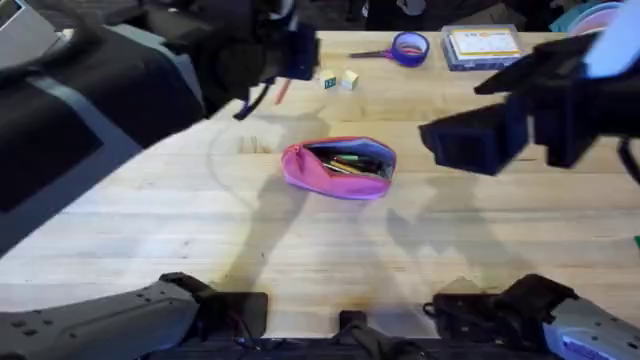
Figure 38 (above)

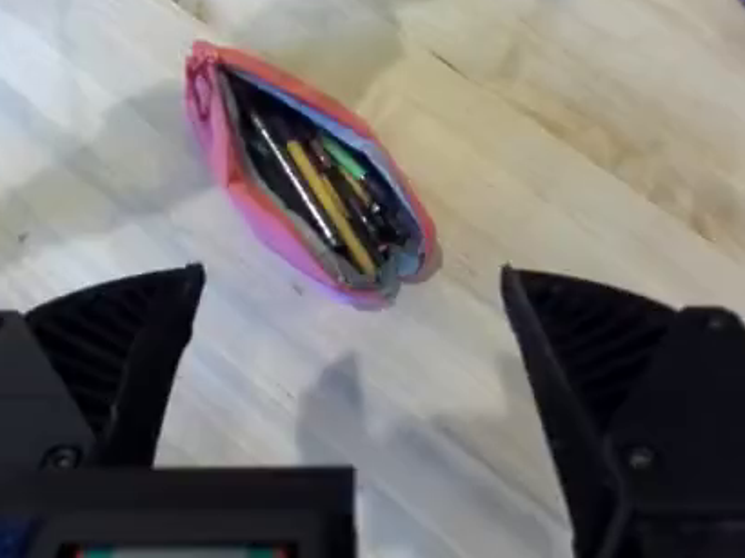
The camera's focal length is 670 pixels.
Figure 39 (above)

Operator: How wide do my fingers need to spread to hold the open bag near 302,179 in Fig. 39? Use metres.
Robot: 0.097 m
